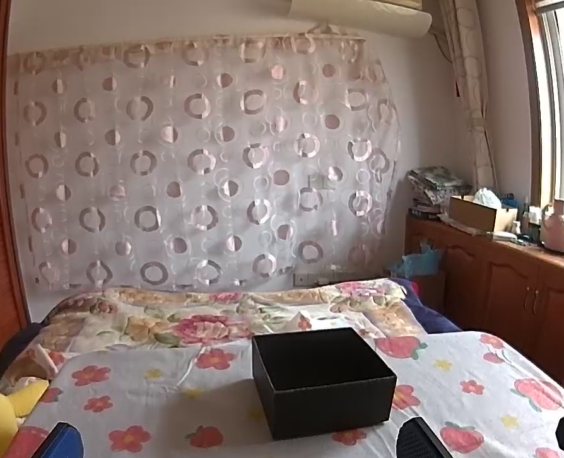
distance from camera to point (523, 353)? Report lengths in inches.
The camera is 55.8 inches from point (523, 353).
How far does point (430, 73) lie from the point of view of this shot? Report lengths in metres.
That's 2.362 metres.
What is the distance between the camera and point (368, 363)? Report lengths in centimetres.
About 41.5 centimetres from the camera.
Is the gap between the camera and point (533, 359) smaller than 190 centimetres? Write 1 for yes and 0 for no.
1
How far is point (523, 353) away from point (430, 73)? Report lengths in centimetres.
Close to 183.4 centimetres.
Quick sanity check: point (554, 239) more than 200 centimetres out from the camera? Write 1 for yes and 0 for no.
0
